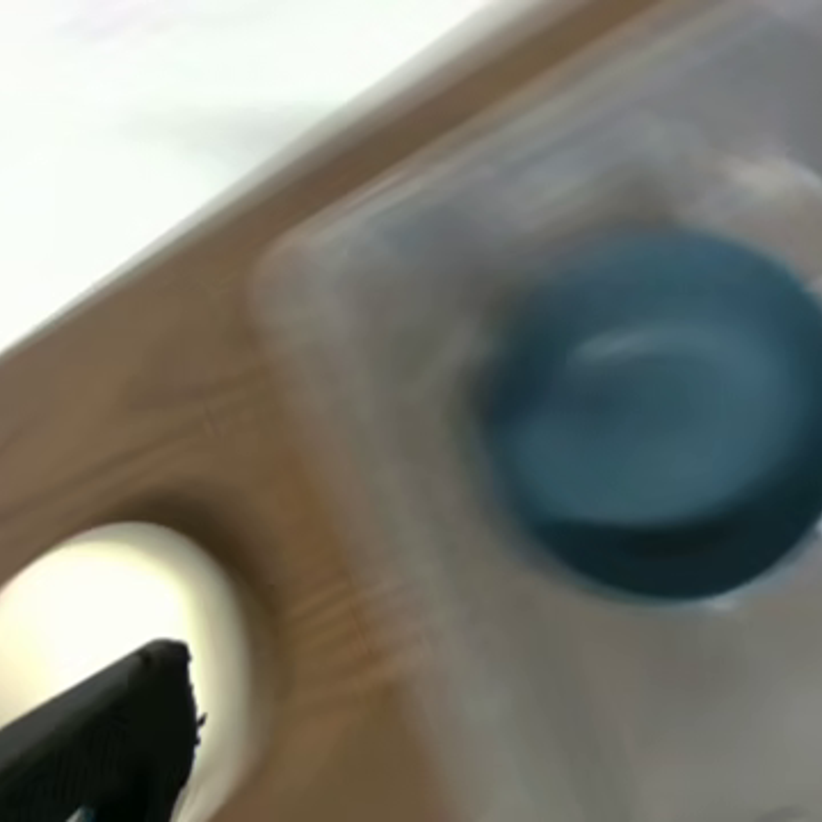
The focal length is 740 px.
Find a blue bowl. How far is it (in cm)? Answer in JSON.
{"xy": [663, 398], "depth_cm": 35.1}
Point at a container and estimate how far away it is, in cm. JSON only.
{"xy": [820, 129], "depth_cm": 39.8}
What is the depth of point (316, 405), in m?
0.440
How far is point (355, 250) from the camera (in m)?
0.464
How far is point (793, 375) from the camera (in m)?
0.326
